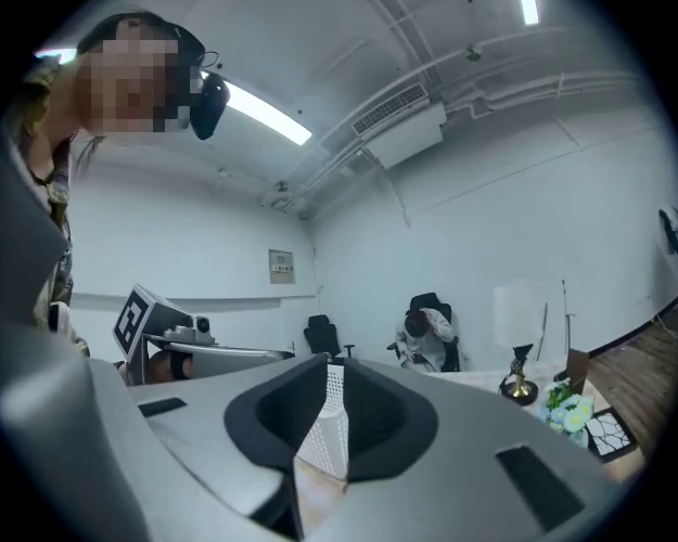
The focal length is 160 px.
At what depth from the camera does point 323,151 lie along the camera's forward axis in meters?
1.818

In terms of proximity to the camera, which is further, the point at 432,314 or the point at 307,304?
the point at 307,304

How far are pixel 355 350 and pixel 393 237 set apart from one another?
1.662 m

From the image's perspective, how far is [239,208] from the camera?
2077 mm

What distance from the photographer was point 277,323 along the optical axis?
2.164m

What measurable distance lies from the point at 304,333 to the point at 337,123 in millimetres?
2742

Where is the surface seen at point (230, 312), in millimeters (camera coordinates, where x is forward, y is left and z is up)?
(1748, 1326, -514)

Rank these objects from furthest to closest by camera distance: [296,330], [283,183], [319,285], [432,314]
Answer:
[319,285], [296,330], [283,183], [432,314]

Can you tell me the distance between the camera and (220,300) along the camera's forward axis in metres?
1.694

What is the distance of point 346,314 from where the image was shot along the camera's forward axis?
236.5 centimetres

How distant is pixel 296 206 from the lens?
2714 mm

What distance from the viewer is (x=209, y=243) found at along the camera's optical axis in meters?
1.680

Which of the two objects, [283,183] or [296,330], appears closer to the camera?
[283,183]

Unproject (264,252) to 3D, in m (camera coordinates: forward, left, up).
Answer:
(2.236, 1.088, 0.276)

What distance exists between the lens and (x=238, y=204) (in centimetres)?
207.6

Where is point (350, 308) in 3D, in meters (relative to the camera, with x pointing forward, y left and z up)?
(2.330, -0.174, -0.545)

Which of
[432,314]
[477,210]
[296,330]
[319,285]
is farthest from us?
[319,285]

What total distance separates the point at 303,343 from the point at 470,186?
119.88 inches

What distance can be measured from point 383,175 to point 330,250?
1.418 metres

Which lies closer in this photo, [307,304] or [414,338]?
[414,338]

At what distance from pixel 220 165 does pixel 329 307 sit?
2.518 metres

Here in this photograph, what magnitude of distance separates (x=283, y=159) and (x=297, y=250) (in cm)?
142.5

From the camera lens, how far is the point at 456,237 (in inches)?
60.56
